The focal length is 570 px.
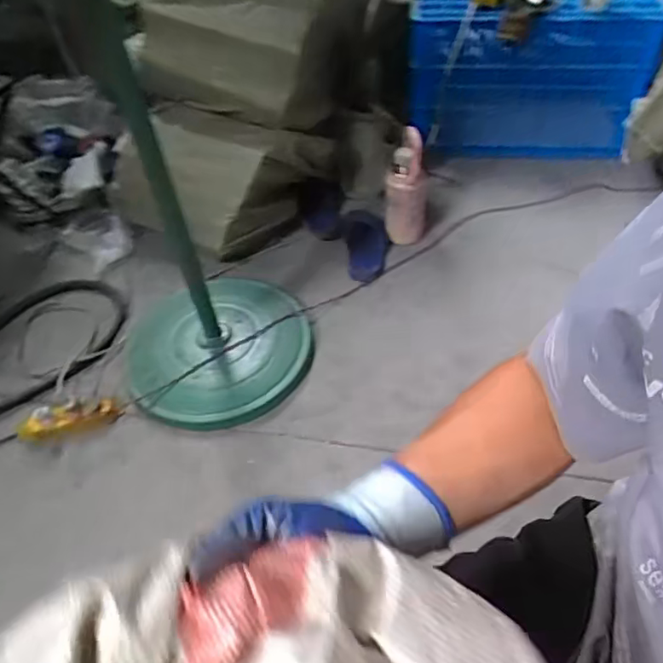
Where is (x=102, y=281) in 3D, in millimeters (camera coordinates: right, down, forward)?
(-581, -126, 1459)

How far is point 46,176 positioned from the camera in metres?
1.75

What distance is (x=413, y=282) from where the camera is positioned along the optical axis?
1447 mm

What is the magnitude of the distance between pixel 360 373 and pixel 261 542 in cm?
90.5

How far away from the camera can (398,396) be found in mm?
1201

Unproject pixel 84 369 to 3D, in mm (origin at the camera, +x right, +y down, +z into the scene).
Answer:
(-555, 86, 1291)

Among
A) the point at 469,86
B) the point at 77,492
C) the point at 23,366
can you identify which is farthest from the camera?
the point at 469,86

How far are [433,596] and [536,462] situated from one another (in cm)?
16.9

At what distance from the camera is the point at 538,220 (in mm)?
1633

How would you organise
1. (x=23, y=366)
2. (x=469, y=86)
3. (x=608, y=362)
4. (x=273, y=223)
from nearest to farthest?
(x=608, y=362) < (x=23, y=366) < (x=273, y=223) < (x=469, y=86)

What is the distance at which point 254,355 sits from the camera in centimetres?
123.0

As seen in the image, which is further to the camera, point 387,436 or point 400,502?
point 387,436

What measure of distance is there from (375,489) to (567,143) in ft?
5.65

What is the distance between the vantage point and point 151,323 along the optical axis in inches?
53.09

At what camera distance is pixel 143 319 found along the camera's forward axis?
4.479 ft

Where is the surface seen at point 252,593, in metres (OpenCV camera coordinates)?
(-0.040, 0.133, 0.286)

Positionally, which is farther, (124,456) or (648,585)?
(124,456)

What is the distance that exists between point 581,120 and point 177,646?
1.86m

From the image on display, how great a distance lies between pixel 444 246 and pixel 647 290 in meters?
1.34

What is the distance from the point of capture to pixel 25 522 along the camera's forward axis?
3.577 feet

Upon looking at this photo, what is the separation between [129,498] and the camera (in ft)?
3.56

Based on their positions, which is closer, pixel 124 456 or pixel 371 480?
pixel 371 480

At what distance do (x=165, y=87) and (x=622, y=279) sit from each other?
55.98 inches
